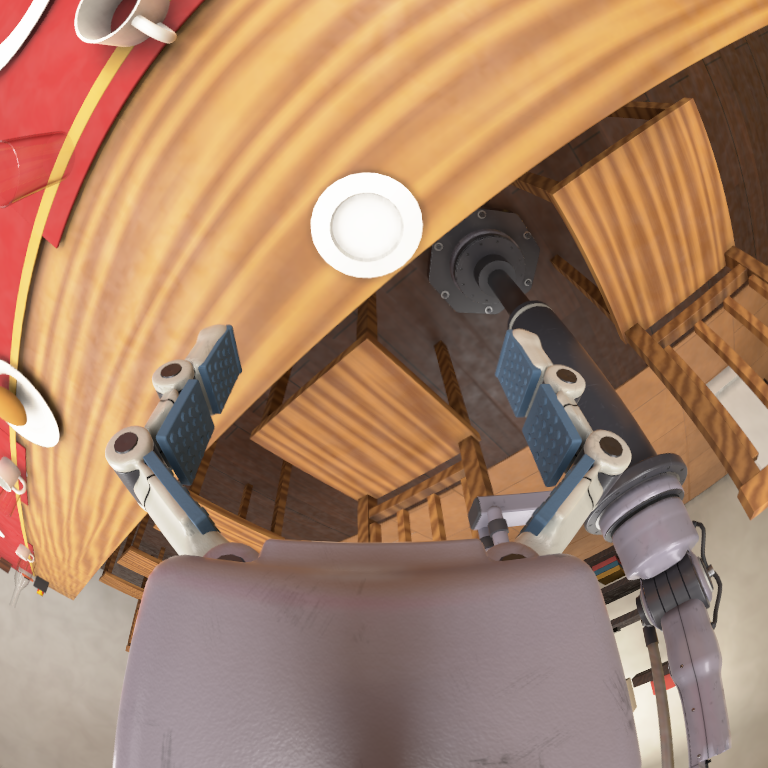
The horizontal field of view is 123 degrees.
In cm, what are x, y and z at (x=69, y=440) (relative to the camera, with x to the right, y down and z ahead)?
(-59.9, 10.8, 49.3)

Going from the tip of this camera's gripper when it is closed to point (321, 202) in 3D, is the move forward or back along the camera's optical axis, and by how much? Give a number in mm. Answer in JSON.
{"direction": "forward", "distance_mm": 152}

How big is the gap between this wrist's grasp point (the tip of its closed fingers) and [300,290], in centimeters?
24.1

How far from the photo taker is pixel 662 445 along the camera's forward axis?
5.843ft

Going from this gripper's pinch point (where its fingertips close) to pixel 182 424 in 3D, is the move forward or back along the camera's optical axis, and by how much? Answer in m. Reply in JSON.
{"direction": "back", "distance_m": 0.047}

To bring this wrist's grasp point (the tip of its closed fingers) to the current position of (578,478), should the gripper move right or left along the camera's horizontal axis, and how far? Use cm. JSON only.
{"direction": "right", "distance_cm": 5.4}

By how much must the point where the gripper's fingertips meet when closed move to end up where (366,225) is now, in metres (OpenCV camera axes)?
(-0.011, -0.132, 0.171)

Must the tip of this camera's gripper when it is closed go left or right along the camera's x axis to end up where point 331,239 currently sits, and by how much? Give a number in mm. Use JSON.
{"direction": "left", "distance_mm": 43}

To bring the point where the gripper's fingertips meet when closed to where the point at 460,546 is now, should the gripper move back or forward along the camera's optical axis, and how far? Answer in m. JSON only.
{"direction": "back", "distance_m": 0.084}

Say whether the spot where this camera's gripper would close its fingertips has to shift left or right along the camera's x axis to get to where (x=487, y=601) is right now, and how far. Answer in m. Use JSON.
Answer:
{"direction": "right", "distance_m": 0.020}

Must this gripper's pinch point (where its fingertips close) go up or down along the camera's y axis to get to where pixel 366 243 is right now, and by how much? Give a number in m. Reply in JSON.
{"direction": "up", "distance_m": 0.119}

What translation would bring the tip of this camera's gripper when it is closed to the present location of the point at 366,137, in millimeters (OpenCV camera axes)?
(-9, -199, 120)

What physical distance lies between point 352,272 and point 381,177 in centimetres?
9.7

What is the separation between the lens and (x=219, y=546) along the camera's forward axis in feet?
0.199

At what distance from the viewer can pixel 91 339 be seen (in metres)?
0.366

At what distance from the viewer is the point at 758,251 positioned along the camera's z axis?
0.961 metres

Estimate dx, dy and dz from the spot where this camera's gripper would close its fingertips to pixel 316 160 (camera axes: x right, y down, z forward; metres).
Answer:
(-0.054, -0.183, 0.131)

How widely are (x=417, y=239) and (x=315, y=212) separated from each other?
3.87 inches

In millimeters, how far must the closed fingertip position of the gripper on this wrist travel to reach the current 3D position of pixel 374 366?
630
